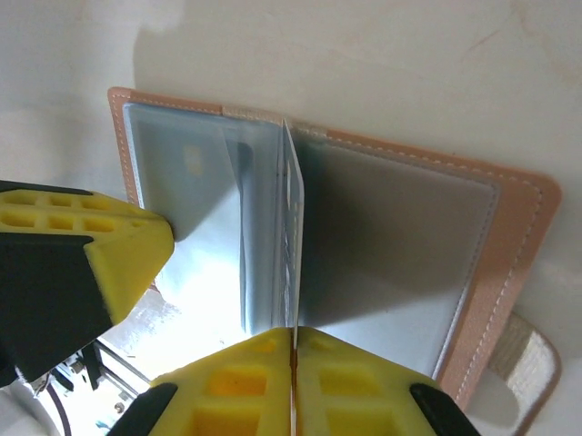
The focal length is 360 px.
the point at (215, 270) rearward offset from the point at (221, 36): 4.0 cm.
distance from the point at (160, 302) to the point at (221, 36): 14.9 cm.
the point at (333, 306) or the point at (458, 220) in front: The point at (458, 220).
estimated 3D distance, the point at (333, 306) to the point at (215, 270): 5.4 cm.
